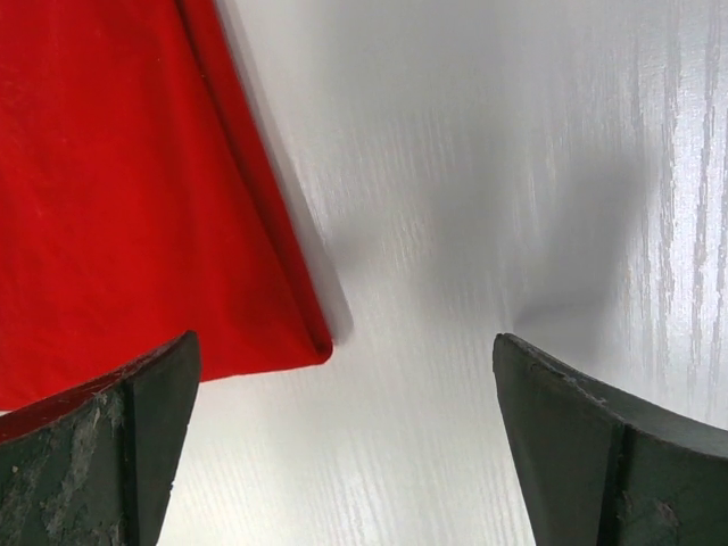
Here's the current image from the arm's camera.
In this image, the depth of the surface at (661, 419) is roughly 0.085 metres.
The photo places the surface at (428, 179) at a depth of 0.146 metres.
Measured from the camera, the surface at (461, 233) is 0.149 metres away.
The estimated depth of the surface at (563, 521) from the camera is 0.099 metres.
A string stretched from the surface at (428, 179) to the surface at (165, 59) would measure 0.091 metres.
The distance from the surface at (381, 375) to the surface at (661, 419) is 0.103 metres.
